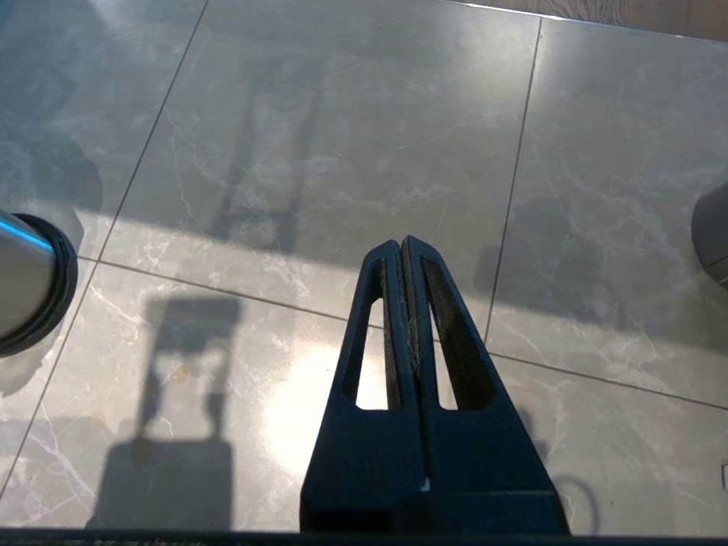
[INFO] farther from viewpoint the spot at pixel [418, 142] vs the spot at pixel [309, 407]: the spot at pixel [418, 142]
[INFO] camera depth of the spot at pixel [691, 215]: 69.9 centimeters
[INFO] far object the spot at pixel [245, 156] vs the spot at pixel [261, 505]: the spot at pixel [245, 156]
[INFO] the spot at pixel [196, 518] distance to camera: 62.0 centimeters
[INFO] range the spot at pixel [196, 518] to the spot at pixel [234, 305]: 28.3 centimeters
[INFO] estimated depth of the spot at pixel [234, 305]: 70.1 centimeters
[INFO] the spot at pixel [245, 156] to the spot at pixel [691, 215] straight line: 67.5 centimeters
